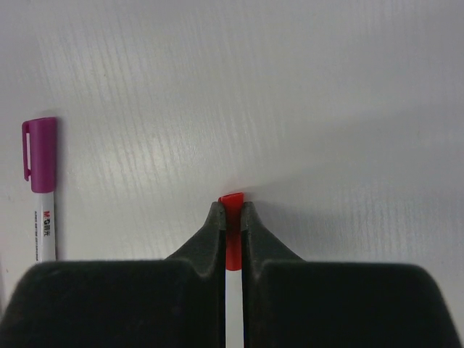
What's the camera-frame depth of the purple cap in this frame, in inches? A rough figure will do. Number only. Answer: 6
